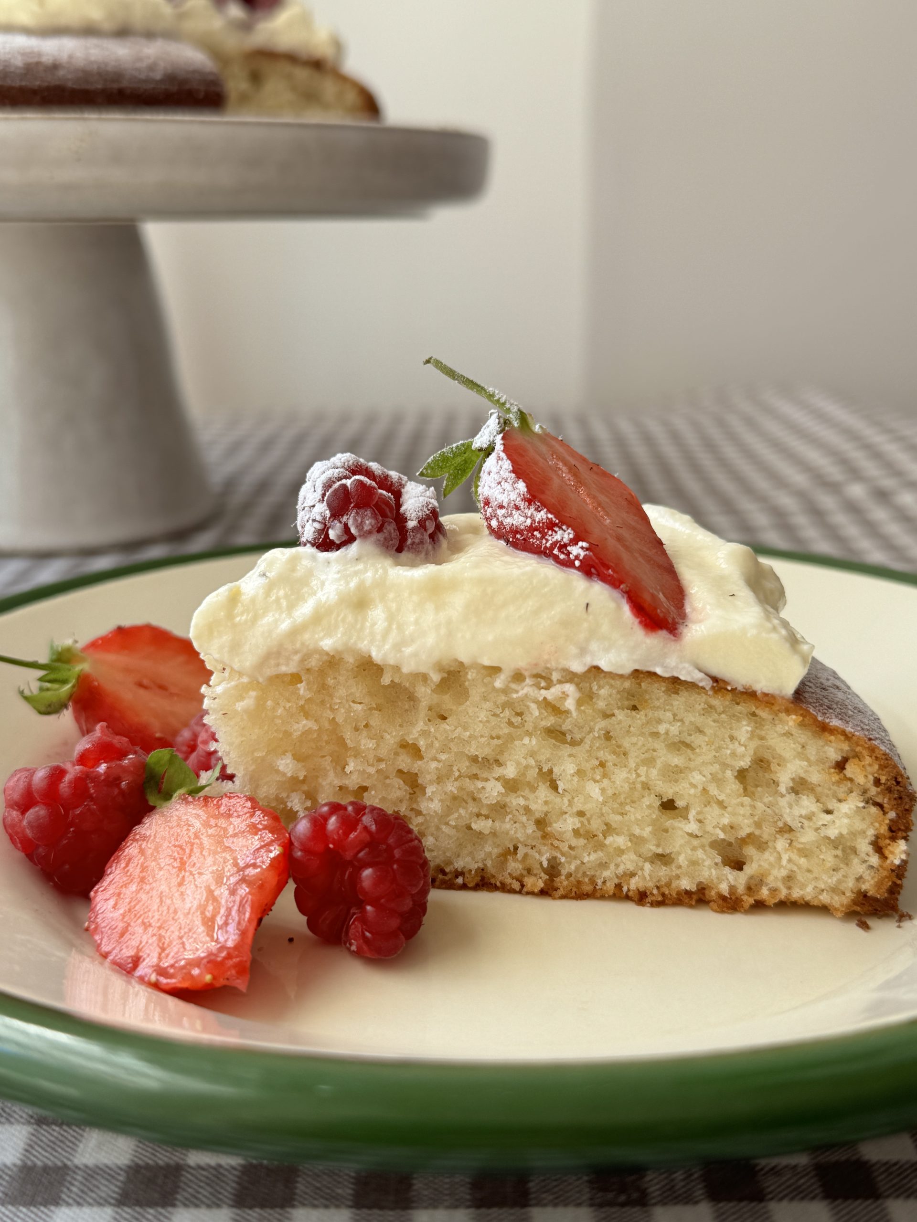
Along the camera's viewing axis, the surface at (275, 754) is 26.0 cm out.
The depth of the whipped cream frosting at (504, 612) is 24.7 cm.
The raspberry at (359, 878) appears at a camera distance of 23.0 cm.
In this image, the depth of the halved strawberry at (561, 509) is roughly 25.0 cm.
